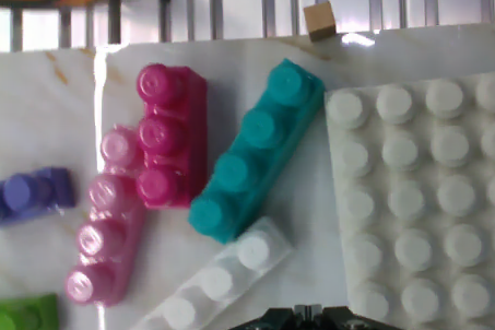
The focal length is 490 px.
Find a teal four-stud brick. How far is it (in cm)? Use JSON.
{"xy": [256, 150], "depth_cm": 31.9}
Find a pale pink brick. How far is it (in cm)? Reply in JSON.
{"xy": [107, 222], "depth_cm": 34.1}
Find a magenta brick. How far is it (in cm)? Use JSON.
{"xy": [168, 133], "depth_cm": 31.5}
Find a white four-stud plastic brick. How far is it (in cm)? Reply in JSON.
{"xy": [214, 283], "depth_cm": 32.9}
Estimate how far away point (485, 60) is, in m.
0.355
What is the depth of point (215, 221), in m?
0.309
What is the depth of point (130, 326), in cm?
37.1
